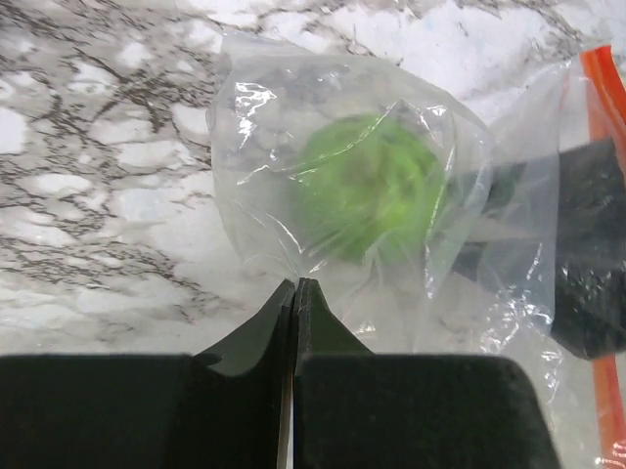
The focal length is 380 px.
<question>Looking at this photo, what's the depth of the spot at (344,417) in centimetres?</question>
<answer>3.0 cm.</answer>
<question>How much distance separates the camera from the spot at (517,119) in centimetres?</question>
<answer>31.4 cm.</answer>
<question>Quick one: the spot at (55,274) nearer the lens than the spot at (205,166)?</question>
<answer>Yes.</answer>
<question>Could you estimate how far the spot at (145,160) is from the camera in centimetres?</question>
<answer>18.3 cm.</answer>
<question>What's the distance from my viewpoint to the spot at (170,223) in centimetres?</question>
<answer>18.5 cm.</answer>
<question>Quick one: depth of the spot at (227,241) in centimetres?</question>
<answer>19.6 cm.</answer>
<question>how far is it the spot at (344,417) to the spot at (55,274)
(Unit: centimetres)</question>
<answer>17.6 cm.</answer>
